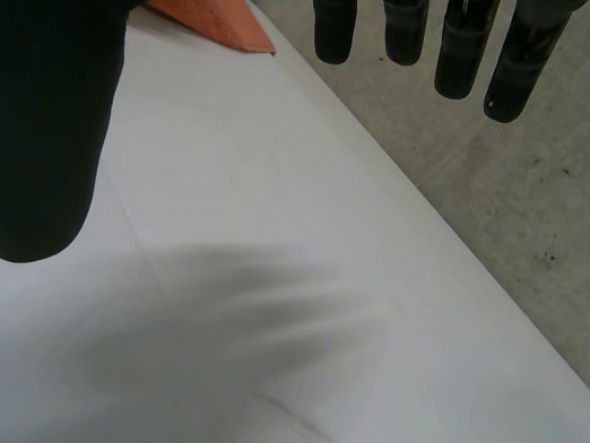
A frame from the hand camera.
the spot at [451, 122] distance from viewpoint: 0.676 m.
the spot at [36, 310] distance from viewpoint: 0.162 m.
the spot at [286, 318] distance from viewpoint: 0.247 m.
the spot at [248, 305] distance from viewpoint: 0.235 m.
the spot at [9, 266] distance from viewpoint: 0.167 m.
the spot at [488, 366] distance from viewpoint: 0.377 m.
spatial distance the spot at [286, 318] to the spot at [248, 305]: 0.025 m.
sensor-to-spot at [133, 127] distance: 0.283 m.
